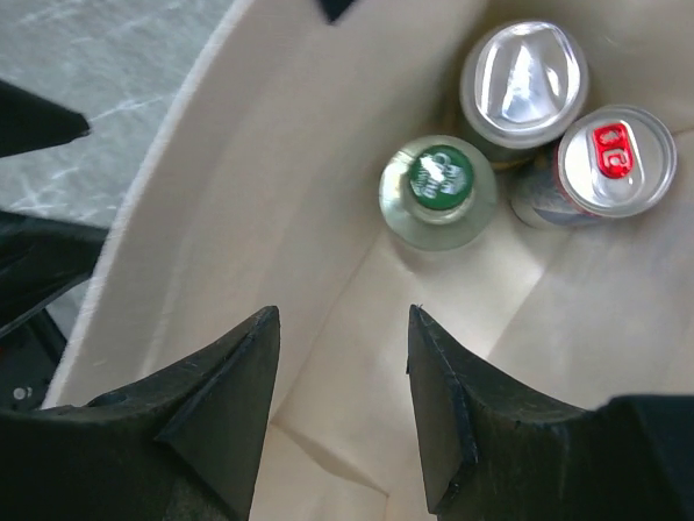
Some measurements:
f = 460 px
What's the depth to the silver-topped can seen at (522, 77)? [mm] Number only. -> 197
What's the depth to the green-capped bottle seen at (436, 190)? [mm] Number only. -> 184
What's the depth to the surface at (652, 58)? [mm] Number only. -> 200
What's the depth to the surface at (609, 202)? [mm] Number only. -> 207
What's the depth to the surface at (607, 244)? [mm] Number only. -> 278
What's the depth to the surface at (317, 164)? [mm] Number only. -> 191
